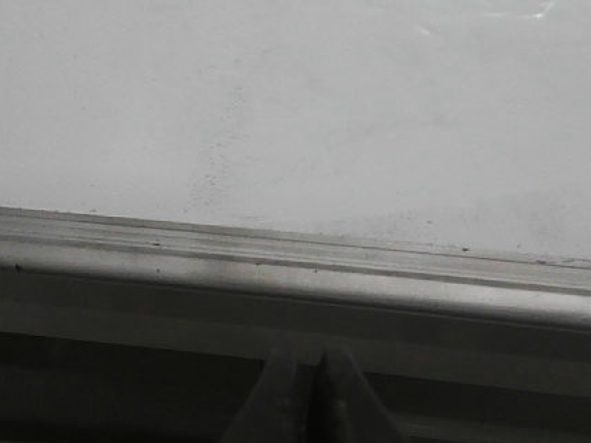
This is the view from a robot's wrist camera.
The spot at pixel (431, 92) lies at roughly 20.7 centimeters from the camera.
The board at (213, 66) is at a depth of 21.7 centimeters.
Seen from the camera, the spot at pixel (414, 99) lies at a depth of 20.7 centimeters.
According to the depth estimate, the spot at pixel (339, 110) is 21.0 centimeters from the camera.
